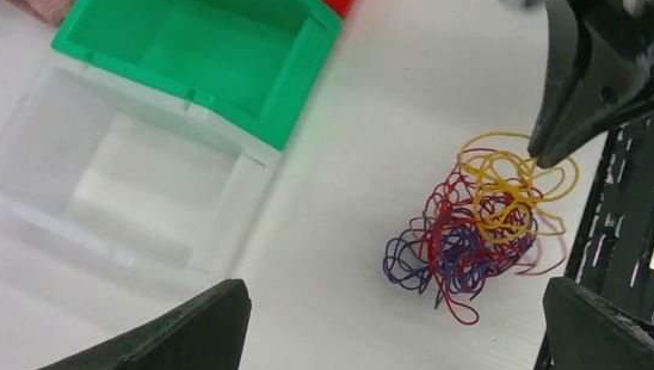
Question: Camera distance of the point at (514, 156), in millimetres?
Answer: roughly 394 mm

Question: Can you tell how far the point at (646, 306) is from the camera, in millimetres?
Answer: roughly 339 mm

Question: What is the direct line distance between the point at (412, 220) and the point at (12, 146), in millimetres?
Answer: roughly 297 mm

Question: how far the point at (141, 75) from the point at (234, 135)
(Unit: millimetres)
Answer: roughly 78 mm

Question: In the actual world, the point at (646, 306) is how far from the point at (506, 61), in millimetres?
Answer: roughly 221 mm

